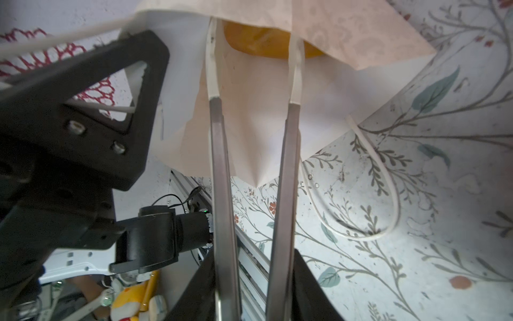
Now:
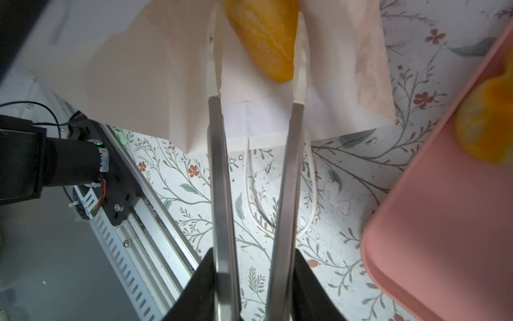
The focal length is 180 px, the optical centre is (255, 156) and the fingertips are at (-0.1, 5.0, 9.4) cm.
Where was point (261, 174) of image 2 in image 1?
[337, 185]
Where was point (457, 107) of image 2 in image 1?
out of view
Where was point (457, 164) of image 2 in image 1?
out of view
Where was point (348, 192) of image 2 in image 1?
[464, 161]
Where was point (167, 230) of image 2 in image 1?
[268, 275]
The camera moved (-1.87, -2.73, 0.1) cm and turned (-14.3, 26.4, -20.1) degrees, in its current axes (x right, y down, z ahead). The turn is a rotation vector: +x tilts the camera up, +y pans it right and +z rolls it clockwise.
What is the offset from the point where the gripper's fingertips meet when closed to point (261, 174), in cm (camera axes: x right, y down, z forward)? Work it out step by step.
Same point in image 1: (337, 185)
Lens distortion: small
Corrected for the turn = (337, 185) rotated by (14.3, -26.4, 20.1) degrees = (244, 149)
Disparity in y = 149 - 174 = -25 px
Pixels from centre = 149 - 156 = -7 px
Depth = (focal length * move down - pixels from centre * move ahead) / disparity = (180 * (-2.73) - (-7) * 0.1) / (-25) = (-491.4 - (-0.7)) / (-25) = -490.7 / (-25) = 19.6 cm
Right of the camera ≈ 0.8 cm
Down from the camera ≈ 1.9 cm
From the fingertips = (right, down, depth) - fingertips = (0.8, 1.9, 19.6) - (-0.1, 5.0, 9.4) = (0.9, -3.1, 10.2) cm
Between the fingers? no
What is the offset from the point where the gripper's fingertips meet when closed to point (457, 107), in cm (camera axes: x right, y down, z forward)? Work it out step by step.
Same point in image 1: out of view, so can't triangulate
Depth ≈ 13.5 cm
Right of the camera ≈ 15.3 cm
Down from the camera ≈ -3.4 cm
From the fingertips = (right, down, depth) - fingertips = (15.3, -3.4, 13.5) - (-0.1, 5.0, 9.4) = (15.4, -8.4, 4.1) cm
Between the fingers? no
